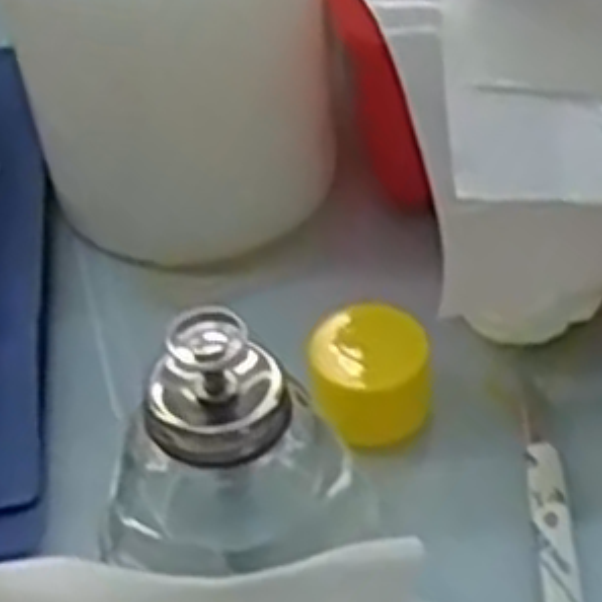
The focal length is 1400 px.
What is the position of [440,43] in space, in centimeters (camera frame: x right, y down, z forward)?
(4.0, -7.3, 40.4)

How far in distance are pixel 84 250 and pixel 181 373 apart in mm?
163

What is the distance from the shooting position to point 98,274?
0.517m

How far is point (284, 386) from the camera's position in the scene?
366 millimetres

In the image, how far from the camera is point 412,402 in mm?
450

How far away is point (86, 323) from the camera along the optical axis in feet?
1.649

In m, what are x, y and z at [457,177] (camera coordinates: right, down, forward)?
(0.042, -0.033, 0.380)

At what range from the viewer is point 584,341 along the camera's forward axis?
18.87 inches

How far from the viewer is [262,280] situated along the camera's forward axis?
1.700ft

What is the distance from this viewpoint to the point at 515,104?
39.2cm

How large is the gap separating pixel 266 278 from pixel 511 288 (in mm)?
119

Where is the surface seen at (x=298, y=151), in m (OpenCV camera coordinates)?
(0.000, -0.054, 0.517)

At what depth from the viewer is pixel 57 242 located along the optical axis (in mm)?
524

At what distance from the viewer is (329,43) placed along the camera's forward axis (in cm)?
50.4
